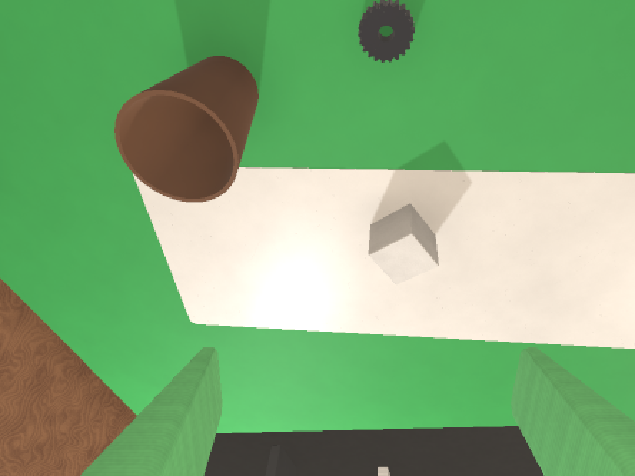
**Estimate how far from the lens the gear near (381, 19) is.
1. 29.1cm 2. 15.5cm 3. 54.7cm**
1. 29.1cm

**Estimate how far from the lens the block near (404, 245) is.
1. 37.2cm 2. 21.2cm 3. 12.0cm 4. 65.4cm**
1. 37.2cm

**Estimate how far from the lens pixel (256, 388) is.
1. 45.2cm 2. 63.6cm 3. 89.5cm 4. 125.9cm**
2. 63.6cm

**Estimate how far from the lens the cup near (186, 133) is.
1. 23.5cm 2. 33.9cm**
2. 33.9cm

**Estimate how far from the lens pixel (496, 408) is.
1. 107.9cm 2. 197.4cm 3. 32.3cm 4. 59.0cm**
4. 59.0cm

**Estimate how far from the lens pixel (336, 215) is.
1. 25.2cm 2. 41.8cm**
2. 41.8cm

